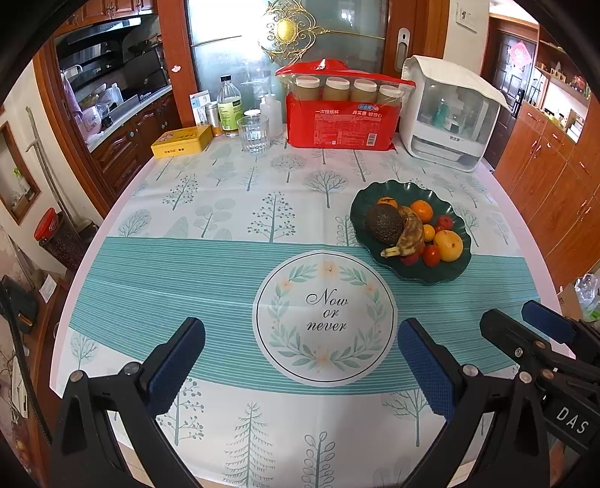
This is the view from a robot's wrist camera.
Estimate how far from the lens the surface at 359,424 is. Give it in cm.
Maybe 21.8 cm.

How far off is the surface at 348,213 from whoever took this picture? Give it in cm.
41.9 cm.

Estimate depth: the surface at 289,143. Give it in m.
Approximately 0.573 m.

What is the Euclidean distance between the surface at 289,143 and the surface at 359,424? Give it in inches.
My estimate is 24.7 in.

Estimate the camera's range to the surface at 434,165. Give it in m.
About 0.539 m from the camera.

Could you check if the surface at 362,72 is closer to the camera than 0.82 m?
yep

